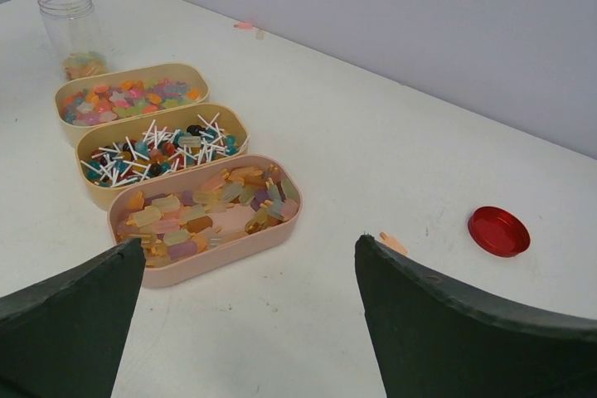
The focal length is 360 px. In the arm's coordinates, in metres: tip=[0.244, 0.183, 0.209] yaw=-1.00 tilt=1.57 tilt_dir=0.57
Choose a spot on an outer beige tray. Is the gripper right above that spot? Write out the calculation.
Outer beige tray: pixel (182, 72)
Going straight down, the gripper lands at: (232, 370)
Offset right in the picture ≈ -0.085 m
Offset up in the picture ≈ 0.387 m
Picture right, in the arm's axes = (cos(yaw), sin(yaw)) = (cos(-1.00), sin(-1.00)) = (0.540, -0.841)
Picture up, in the arm's axes = (-sin(yaw), cos(yaw)) = (0.841, 0.540)
Move = offset right × picture right + offset up × picture up = -0.085 × (0.540, -0.841) + 0.387 × (0.841, 0.540) = (0.280, 0.280) m
Goal = tip + move = (0.244, 0.183) + (0.280, 0.280) = (0.524, 0.463) m
Distance to move = √(0.280² + 0.280²) = 0.396 m
Lined up (within 0.02 m)? 0.396 ≥ 0.02, so no
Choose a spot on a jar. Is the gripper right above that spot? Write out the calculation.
Jar: pixel (69, 16)
Going straight down, the gripper lands at: (232, 370)
Offset right in the picture ≈ -0.217 m
Offset up in the picture ≈ 0.375 m
Picture right, in the arm's axes = (cos(yaw), sin(yaw)) = (cos(-1.00), sin(-1.00)) = (0.540, -0.841)
Picture up, in the arm's axes = (-sin(yaw), cos(yaw)) = (0.841, 0.540)
Move = offset right × picture right + offset up × picture up = -0.217 × (0.540, -0.841) + 0.375 × (0.841, 0.540) = (0.198, 0.385) m
Goal = tip + move = (0.244, 0.183) + (0.198, 0.385) = (0.442, 0.568) m
Distance to move = √(0.198² + 0.385²) = 0.433 m
Lined up (within 0.02 m)? 0.433 ≥ 0.02, so no
